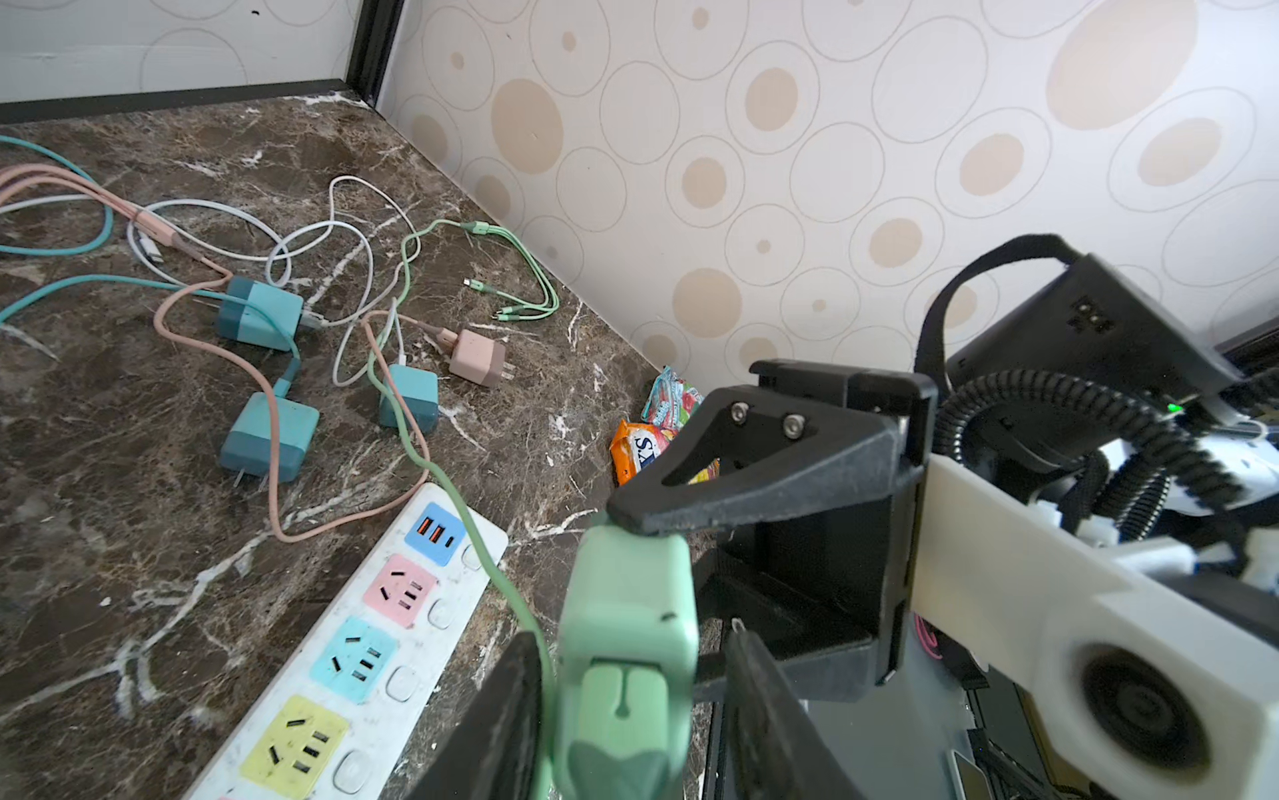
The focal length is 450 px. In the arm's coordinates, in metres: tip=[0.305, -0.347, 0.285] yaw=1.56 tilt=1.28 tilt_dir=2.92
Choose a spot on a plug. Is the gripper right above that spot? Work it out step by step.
Plug: at (627, 624)
Going straight down, the gripper lands at: (367, 775)
Error right in the image ≈ -0.011 m (measured in the arm's xy plane; from this camera angle, the point appears right of the landing spot)
Error up in the image ≈ 0.000 m
Image right, in the arm's axes = (cos(yaw), sin(yaw)) = (cos(1.56), sin(1.56)) = (0.011, 1.000)
Image up, in the arm's axes = (-sin(yaw), cos(yaw)) = (-1.000, 0.011)
Move = error right * image right + error up * image up = -0.011 * (0.011, 1.000) + 0.000 * (-1.000, 0.011) = (0.000, -0.011) m
New position = tip + move = (0.305, -0.347) + (0.000, -0.011) = (0.305, -0.358) m
Length of the move = sqrt(0.000^2 + (-0.011)^2) = 0.011 m
Lined up (within 0.02 m)? 0.011 < 0.02, so yes
